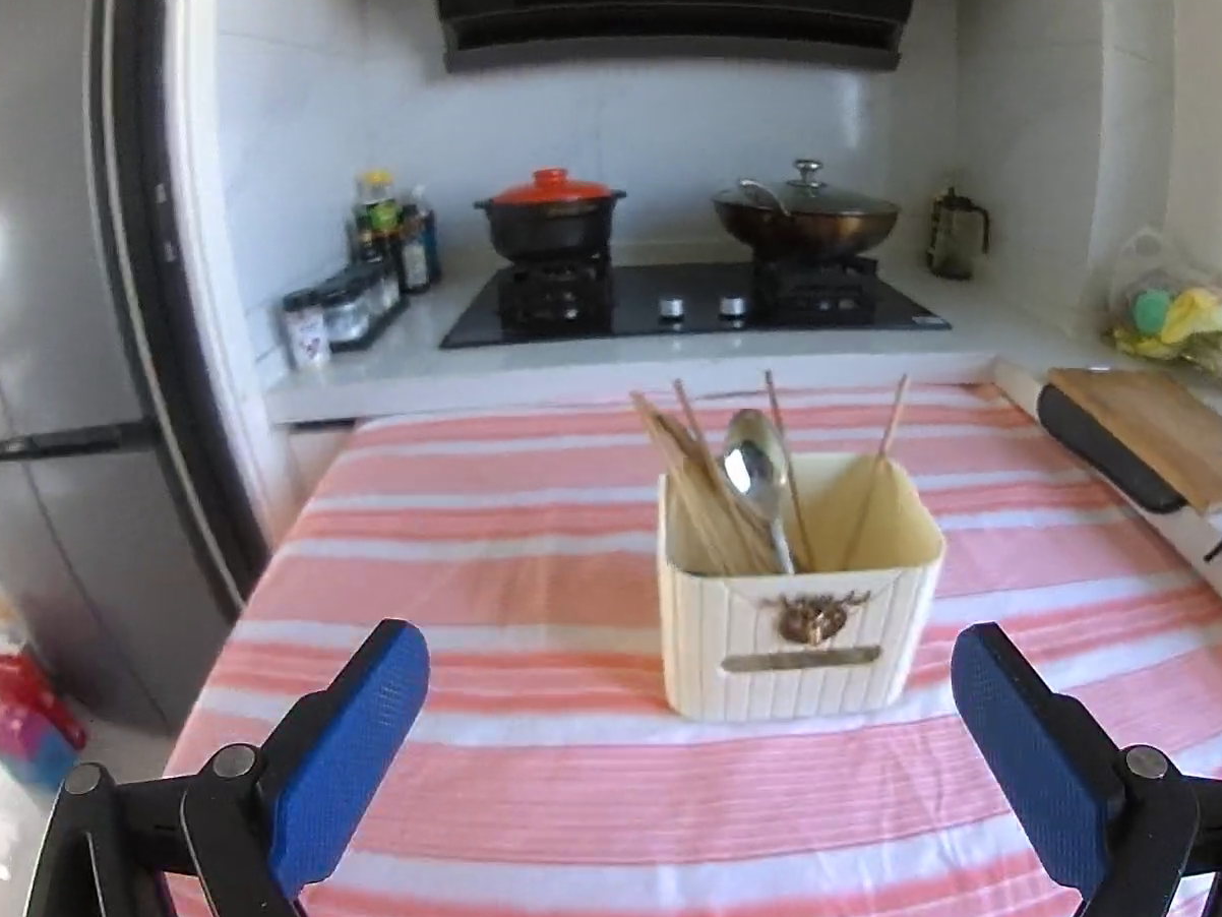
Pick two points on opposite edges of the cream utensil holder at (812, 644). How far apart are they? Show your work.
Physical span ~ 15.0 cm
Opposite edges: (660, 595), (938, 576)
Span in the image = sqrt((938 - 660)**2 + (595 - 576)**2) = 279 px
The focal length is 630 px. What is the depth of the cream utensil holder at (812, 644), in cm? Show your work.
Distance from the camera = focal length * physical span / span in the image = 630 * 15.0 / 279 = 33.9 cm
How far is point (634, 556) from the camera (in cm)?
51.0
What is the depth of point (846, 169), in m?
1.20
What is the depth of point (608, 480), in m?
0.61
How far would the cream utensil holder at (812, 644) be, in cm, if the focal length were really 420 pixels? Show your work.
Distance from the camera = focal length * physical span / span in the image = 420 * 15.0 / 279 = 22.6 cm
